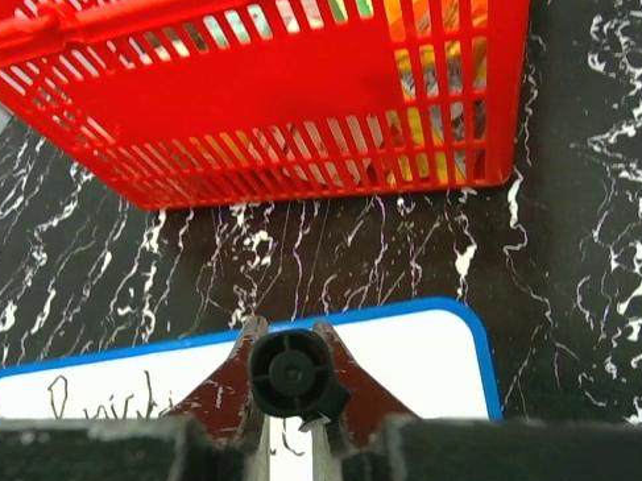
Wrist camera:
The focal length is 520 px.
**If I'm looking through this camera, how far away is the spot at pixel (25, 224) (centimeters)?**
63.5

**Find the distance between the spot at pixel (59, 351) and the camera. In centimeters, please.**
49.2

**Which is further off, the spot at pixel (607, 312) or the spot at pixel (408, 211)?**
spot at pixel (408, 211)

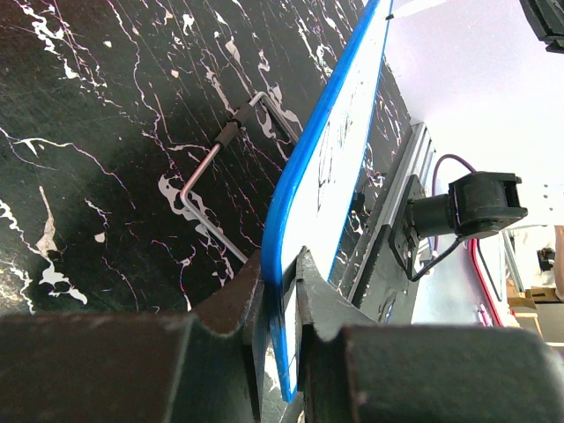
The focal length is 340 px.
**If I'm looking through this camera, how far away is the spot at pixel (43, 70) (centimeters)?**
18.5

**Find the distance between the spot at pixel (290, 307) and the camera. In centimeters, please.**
13.0

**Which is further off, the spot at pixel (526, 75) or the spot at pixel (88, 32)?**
spot at pixel (526, 75)

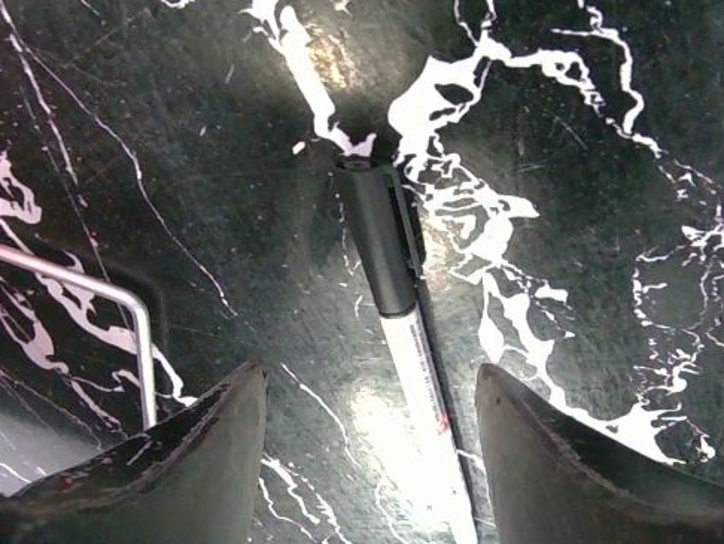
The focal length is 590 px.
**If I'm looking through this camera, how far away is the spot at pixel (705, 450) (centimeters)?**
16.4

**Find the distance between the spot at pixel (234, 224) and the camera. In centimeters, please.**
16.5

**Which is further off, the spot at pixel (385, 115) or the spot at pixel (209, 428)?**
spot at pixel (385, 115)

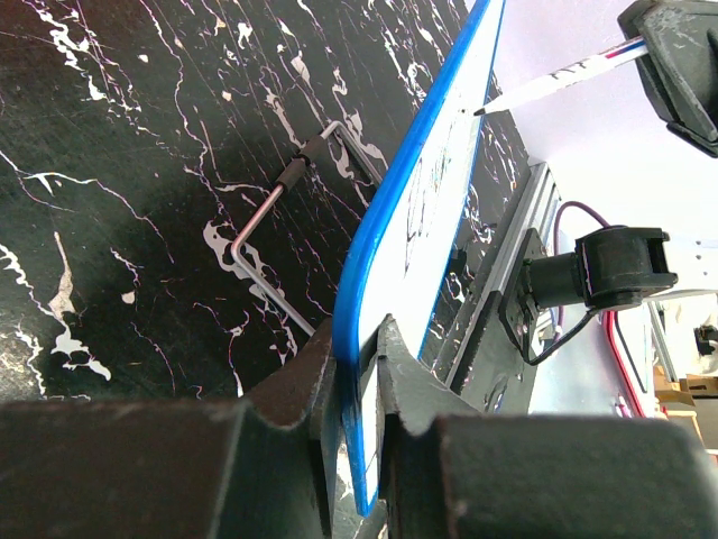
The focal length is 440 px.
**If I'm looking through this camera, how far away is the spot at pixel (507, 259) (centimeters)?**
53.3

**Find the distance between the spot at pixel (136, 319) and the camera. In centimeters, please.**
19.6

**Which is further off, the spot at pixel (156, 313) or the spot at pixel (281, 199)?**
spot at pixel (281, 199)

